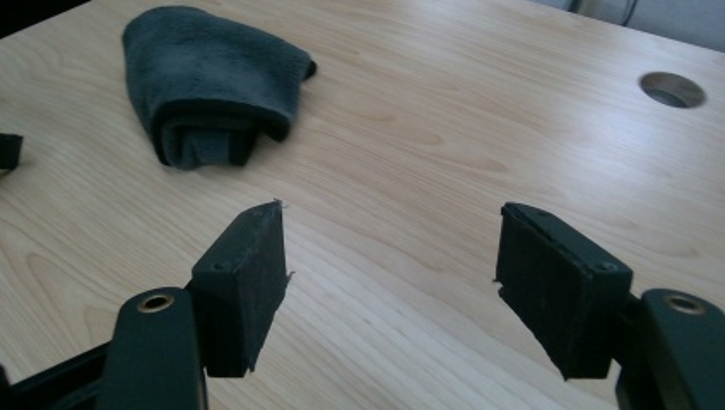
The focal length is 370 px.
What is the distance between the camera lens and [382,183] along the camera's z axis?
0.824ft

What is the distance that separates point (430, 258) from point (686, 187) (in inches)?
7.28

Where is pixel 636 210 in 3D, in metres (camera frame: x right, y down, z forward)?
(0.176, 0.004, 0.236)

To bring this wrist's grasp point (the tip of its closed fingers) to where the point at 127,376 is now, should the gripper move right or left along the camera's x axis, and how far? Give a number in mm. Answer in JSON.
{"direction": "left", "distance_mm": 41}

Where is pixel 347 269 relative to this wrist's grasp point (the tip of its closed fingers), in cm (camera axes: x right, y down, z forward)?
(-1.7, 3.0, 10.1)

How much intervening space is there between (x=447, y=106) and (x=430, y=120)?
0.023m

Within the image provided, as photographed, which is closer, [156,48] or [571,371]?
[571,371]

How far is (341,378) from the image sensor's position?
17.9 centimetres

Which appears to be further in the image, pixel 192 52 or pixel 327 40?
pixel 327 40

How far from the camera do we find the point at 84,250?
223 millimetres

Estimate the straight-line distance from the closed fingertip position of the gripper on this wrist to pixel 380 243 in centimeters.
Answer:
11.2

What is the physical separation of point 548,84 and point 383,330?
254mm

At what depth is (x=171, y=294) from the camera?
0.068 m

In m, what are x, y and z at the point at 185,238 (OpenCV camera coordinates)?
(-0.108, 0.021, 0.227)

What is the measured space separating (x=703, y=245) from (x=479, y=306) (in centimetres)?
14.5

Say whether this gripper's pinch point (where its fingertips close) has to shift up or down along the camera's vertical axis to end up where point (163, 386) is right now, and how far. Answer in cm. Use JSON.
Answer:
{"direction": "down", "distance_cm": 1.8}

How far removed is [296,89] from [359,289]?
16.0 centimetres

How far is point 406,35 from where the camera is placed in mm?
361

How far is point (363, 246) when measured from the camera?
22.2 centimetres

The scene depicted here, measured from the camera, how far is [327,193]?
24.6 centimetres

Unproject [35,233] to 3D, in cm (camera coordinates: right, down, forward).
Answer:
(-20.4, 1.8, 23.0)

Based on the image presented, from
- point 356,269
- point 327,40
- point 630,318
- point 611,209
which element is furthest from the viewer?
point 327,40

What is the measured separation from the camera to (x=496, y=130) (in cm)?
28.0

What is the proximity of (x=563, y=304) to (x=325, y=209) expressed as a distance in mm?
176

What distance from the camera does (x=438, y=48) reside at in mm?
347

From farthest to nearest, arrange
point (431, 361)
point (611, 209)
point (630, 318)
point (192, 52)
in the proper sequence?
point (192, 52), point (611, 209), point (431, 361), point (630, 318)

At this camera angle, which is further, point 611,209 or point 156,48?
point 156,48
